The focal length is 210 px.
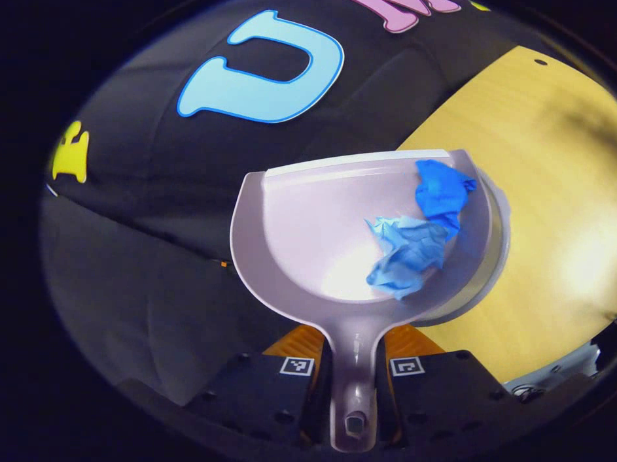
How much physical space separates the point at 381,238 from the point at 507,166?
32.1 cm

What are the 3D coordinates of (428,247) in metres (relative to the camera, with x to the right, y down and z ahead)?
(0.081, 0.013, 0.126)

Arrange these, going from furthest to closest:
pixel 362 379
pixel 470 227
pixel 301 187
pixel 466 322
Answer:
pixel 466 322, pixel 301 187, pixel 470 227, pixel 362 379

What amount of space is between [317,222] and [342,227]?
0.066 ft

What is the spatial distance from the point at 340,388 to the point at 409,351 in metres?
0.045

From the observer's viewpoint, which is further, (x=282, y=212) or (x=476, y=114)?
(x=476, y=114)

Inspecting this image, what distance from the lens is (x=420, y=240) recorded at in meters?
0.129

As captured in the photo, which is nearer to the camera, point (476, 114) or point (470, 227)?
point (470, 227)

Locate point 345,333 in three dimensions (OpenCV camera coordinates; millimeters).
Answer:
(19, 67, 106)

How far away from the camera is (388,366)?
6.4 centimetres

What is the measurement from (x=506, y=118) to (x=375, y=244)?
421mm

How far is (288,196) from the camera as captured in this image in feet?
0.569

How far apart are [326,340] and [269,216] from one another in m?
0.121

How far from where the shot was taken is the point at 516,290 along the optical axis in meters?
0.183

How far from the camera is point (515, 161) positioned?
203 mm

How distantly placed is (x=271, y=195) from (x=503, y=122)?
44.4cm

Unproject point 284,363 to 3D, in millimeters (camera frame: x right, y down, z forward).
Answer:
(-14, 62, 71)

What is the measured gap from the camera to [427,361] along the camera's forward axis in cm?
5.9

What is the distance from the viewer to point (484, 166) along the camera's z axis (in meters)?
0.259

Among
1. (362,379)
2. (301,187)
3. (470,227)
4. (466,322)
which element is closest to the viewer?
(362,379)

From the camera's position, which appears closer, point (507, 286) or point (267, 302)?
point (267, 302)

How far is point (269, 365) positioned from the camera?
6.9 cm

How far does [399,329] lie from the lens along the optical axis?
98mm
